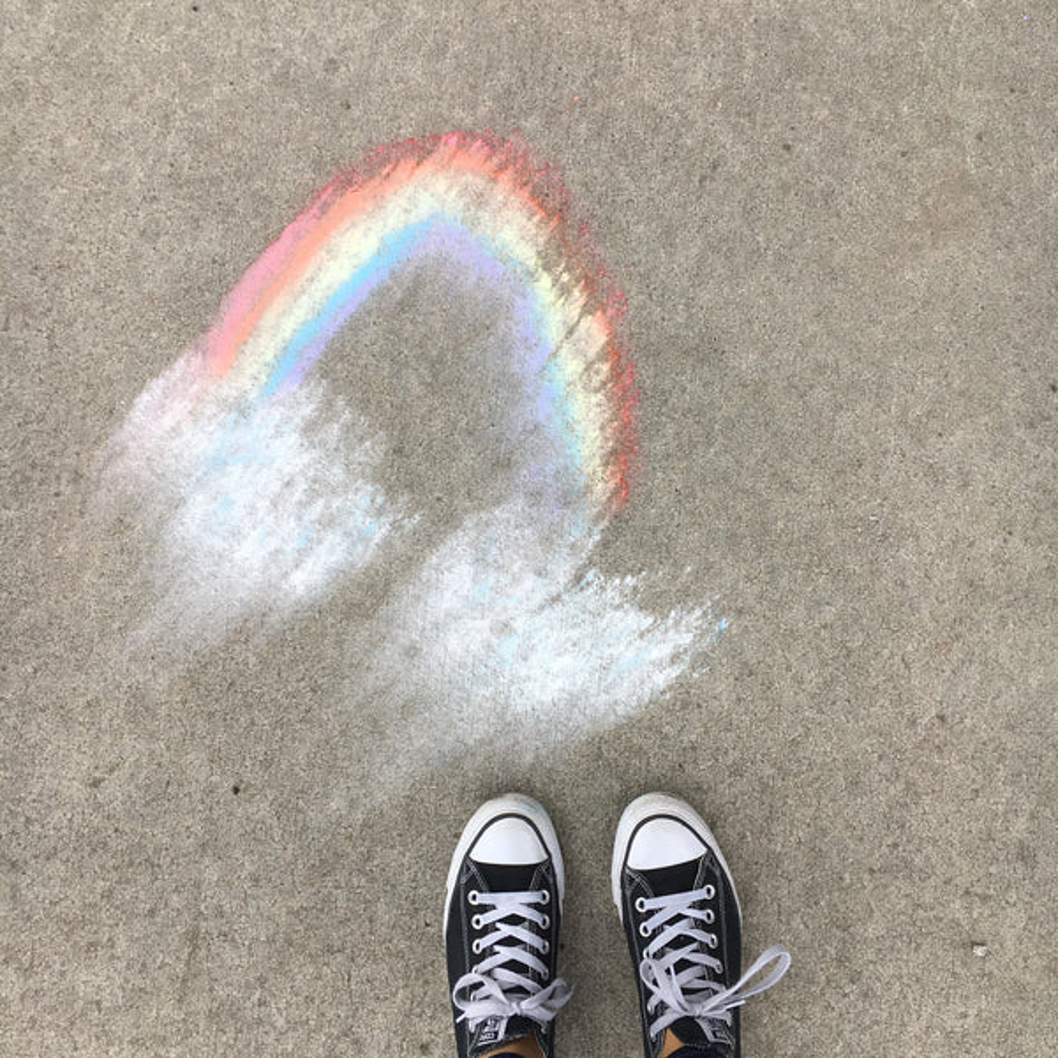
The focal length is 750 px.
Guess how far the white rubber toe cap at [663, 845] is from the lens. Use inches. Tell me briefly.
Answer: Looks like 25.3 in.
